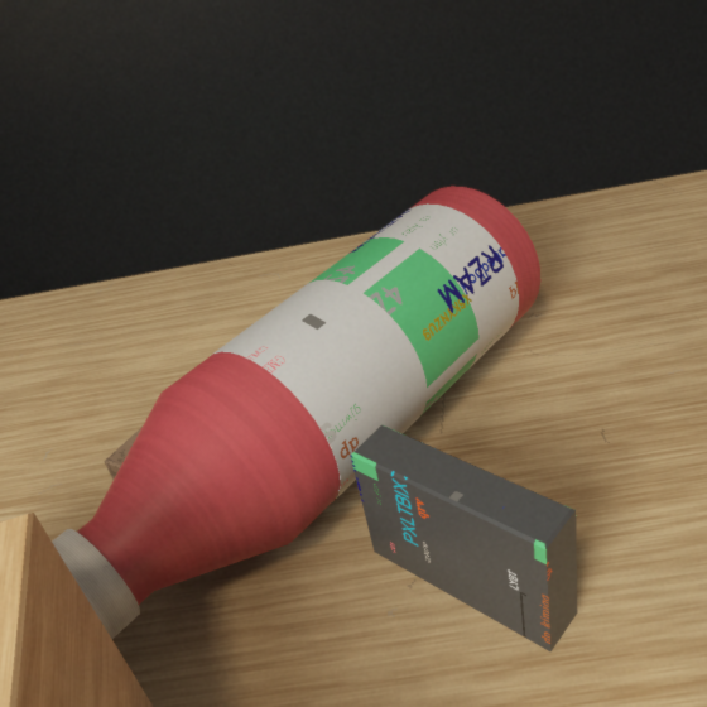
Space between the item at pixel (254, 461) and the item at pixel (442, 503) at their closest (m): 0.01 m
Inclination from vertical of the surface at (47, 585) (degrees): 0 deg
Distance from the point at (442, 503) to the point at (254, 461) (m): 0.05 m
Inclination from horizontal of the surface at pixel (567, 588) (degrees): 90 deg
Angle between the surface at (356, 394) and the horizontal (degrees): 62 deg
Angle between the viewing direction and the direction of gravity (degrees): 54 deg
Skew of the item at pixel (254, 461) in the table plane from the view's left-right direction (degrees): 49 deg
